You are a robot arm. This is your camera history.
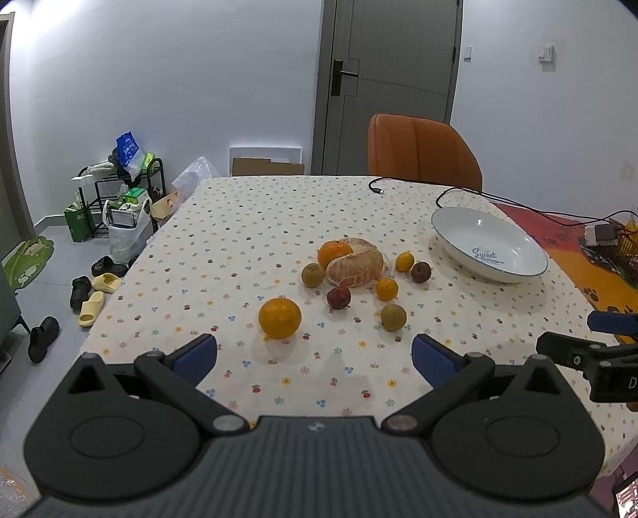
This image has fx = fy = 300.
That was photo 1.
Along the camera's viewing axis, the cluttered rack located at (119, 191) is 63 inches out.
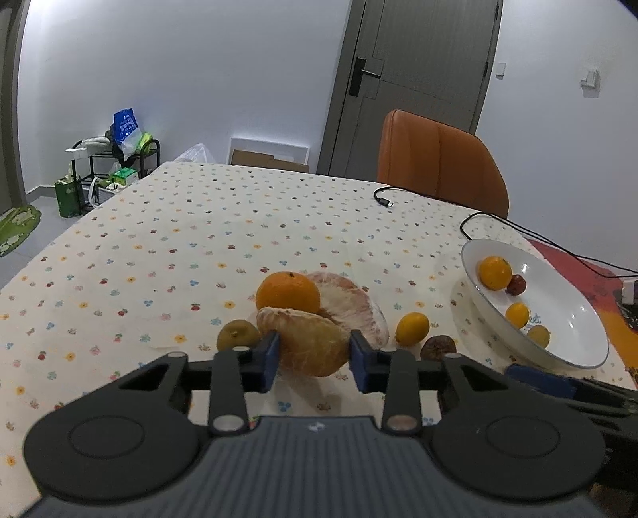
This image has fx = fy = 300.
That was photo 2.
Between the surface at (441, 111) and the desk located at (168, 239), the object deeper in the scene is the surface at (441, 111).
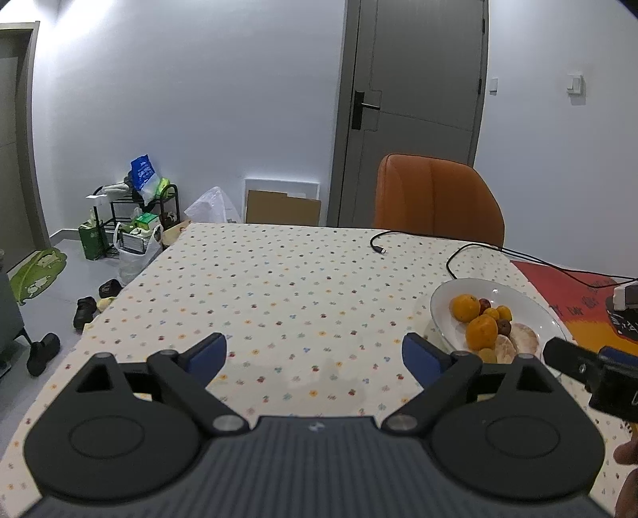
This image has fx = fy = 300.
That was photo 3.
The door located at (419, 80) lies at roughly 56 inches from the camera.
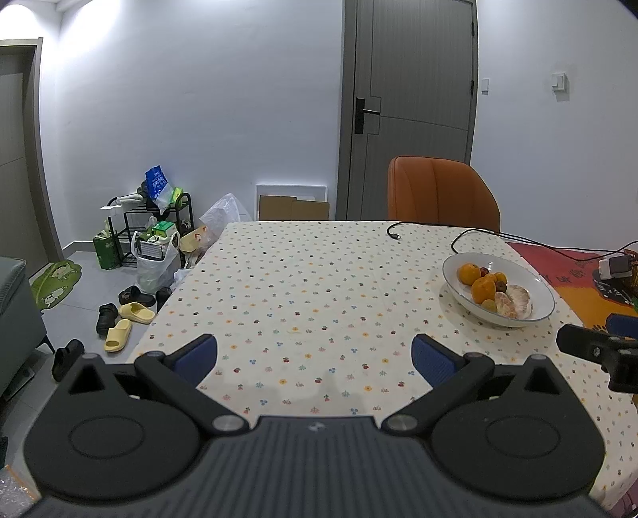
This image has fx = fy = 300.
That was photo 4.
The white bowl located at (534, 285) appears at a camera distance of 17 inches.
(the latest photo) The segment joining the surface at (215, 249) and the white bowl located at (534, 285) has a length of 24 inches.
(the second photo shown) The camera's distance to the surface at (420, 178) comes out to 26 inches.
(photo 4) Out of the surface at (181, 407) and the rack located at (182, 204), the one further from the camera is the rack located at (182, 204).
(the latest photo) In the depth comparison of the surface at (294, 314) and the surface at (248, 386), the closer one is the surface at (248, 386).
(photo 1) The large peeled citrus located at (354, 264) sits 13 inches from the camera.
